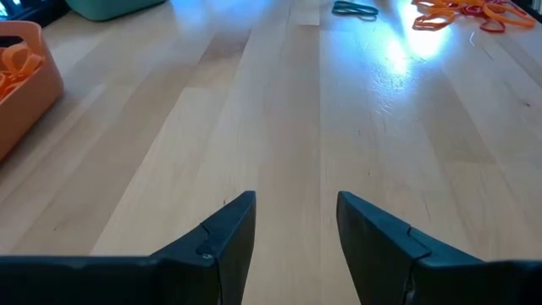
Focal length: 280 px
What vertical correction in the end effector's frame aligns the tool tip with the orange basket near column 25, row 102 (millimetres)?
21 millimetres up
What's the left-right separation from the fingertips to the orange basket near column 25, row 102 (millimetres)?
209 millimetres to the left
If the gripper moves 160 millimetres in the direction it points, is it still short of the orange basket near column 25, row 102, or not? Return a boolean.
false
